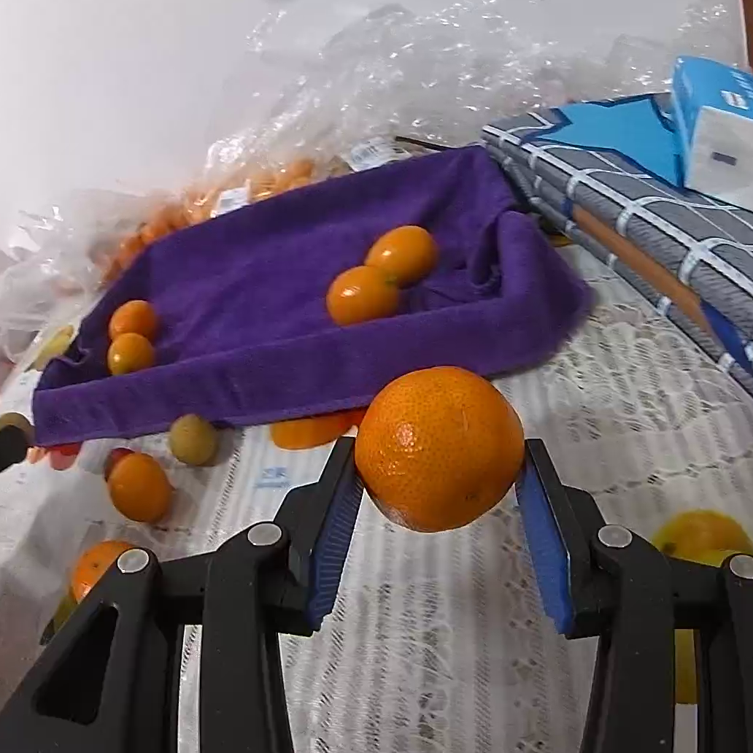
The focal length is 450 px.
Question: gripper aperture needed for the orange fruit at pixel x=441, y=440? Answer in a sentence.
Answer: Measured across, the orange fruit at pixel x=441, y=440 comes to 3.9 cm.

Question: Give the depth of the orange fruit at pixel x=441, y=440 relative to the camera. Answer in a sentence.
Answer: The scene depth at the orange fruit at pixel x=441, y=440 is 9.6 cm.

